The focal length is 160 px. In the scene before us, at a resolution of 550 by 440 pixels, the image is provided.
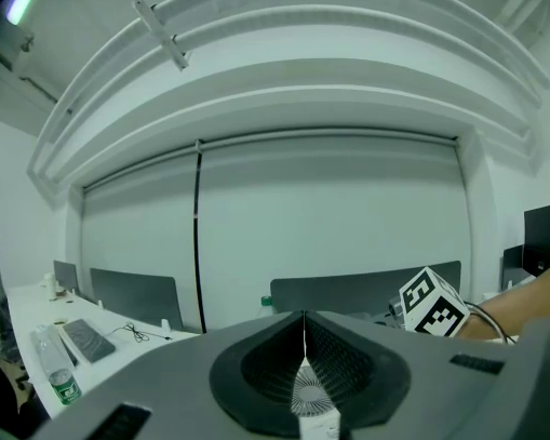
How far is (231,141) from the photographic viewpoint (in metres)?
0.958

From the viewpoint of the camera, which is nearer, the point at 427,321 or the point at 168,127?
the point at 427,321

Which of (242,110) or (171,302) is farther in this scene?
(242,110)

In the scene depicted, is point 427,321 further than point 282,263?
No

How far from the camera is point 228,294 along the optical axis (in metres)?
0.863

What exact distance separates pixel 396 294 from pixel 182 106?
4.898 ft

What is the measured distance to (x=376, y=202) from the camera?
76.5 centimetres

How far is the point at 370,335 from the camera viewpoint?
0.181 feet

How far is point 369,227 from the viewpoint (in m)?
0.757

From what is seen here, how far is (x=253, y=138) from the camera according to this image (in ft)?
3.060

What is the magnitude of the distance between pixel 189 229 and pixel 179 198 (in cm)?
22.4

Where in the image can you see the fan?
[310, 388]

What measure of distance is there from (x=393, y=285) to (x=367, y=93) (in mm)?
920

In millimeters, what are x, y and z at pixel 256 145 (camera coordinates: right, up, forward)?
(-117, 447, 948)

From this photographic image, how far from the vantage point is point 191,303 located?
0.905 meters

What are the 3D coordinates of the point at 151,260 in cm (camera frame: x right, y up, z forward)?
(-86.2, -25.9, 100.3)

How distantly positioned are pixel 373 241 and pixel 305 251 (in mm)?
364

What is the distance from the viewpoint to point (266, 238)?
2.821 ft
